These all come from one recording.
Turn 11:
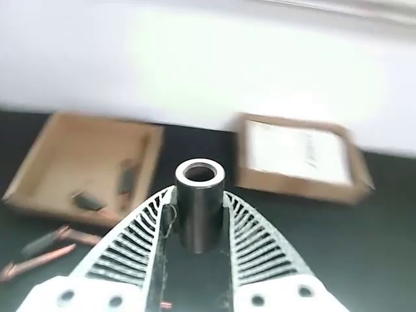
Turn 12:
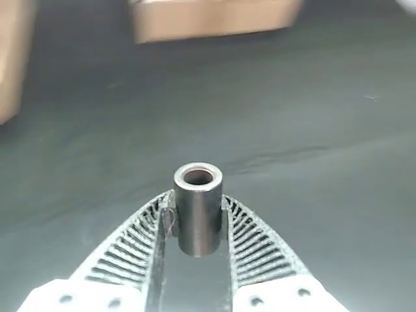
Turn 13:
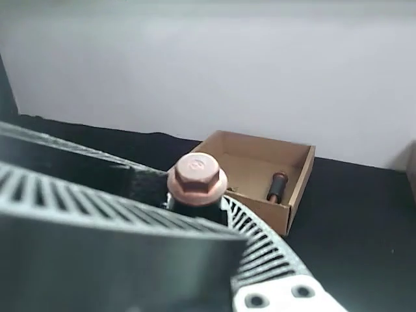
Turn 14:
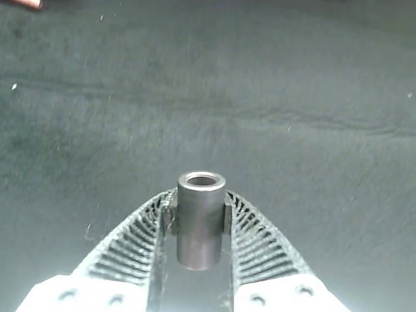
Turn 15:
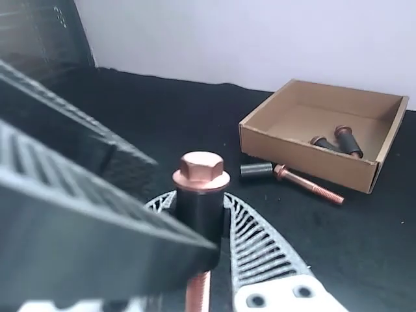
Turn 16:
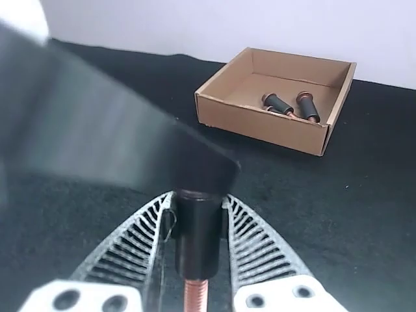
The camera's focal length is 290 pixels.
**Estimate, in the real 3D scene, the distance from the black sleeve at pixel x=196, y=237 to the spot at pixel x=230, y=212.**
0.7 inches.

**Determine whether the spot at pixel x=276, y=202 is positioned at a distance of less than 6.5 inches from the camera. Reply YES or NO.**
NO.

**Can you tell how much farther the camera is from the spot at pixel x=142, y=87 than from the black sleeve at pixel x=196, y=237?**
12.8 inches.

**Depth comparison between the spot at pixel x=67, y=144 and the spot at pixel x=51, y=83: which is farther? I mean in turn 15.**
The spot at pixel x=51, y=83.

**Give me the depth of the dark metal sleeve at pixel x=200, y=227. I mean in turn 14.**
4.7 inches.

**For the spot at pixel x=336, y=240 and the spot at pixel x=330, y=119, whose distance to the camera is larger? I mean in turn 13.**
The spot at pixel x=330, y=119.

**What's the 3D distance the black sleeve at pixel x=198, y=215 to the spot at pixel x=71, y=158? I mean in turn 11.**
15.0 inches.

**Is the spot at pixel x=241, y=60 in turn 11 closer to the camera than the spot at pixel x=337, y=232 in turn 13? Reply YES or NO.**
NO.

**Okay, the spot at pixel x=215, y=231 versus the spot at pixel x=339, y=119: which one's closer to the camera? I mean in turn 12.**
The spot at pixel x=215, y=231.

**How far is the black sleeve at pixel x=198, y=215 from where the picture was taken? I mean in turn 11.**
4.8 inches.

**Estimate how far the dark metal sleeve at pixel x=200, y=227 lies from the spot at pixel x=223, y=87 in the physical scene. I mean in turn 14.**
7.9 inches.

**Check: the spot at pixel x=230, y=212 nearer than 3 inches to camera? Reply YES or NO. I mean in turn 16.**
NO.

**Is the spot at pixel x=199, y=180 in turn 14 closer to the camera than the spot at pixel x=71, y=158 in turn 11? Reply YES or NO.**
YES.

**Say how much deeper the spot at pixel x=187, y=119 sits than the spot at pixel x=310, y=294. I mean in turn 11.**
16.4 inches.

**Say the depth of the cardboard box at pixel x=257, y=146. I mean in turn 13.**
17.9 inches.

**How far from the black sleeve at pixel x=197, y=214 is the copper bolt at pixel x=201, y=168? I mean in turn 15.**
0.7 inches.

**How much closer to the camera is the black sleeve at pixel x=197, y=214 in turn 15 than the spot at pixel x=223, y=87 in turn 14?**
7.1 inches.

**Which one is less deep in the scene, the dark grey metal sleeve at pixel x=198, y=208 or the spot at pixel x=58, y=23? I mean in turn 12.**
The dark grey metal sleeve at pixel x=198, y=208.

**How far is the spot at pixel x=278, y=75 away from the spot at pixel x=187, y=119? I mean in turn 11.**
6.5 inches.

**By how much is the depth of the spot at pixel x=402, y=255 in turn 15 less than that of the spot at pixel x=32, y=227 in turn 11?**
5.7 inches.

